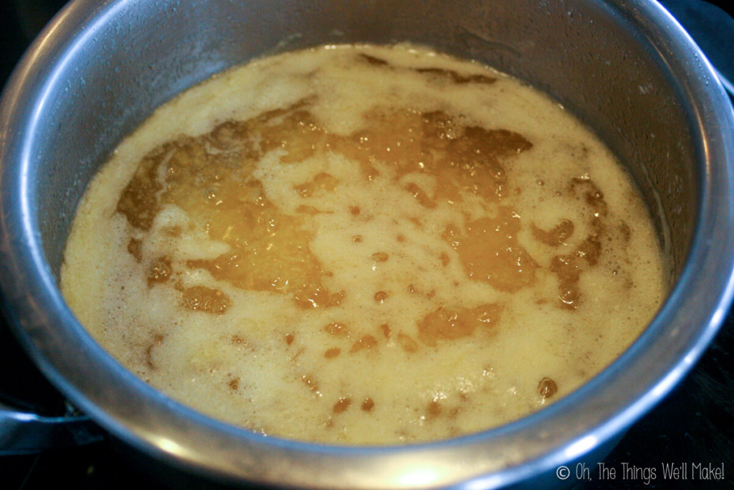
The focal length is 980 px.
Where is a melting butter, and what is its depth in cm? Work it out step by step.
Pixel: (361, 248)
Edge pixels: (66, 248), (661, 252)
Apparent size = sqrt((661 - 66)^2 + (252 - 248)^2) = 595 px
Actual size ≈ 17.0 cm
Distance from the camera = focal length * actual size / apparent size = 980 * 17.0 / 595 = 28.0 cm
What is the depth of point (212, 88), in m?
0.320
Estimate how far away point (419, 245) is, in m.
0.283
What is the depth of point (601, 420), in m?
0.199
